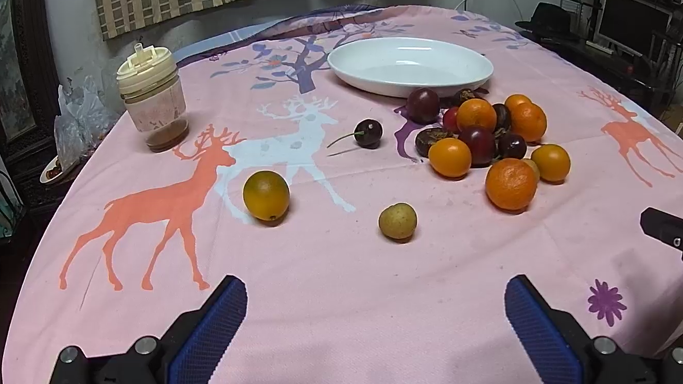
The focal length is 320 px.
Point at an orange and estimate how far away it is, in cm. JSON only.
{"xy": [509, 180], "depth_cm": 24.0}
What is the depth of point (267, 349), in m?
0.159
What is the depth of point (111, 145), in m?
0.346
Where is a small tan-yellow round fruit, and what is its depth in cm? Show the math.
Position in the image: (266, 194)
Edge pixels: (266, 170), (266, 221)
Apparent span = 221 − 170 = 51 px
Actual span ≈ 4.0 cm
Distance from the camera = focal length × actual span ÷ apparent span = 320 × 4.0 ÷ 51 = 25.1 cm
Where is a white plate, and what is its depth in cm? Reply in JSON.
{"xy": [389, 67], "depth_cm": 50.0}
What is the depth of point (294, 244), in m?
0.229
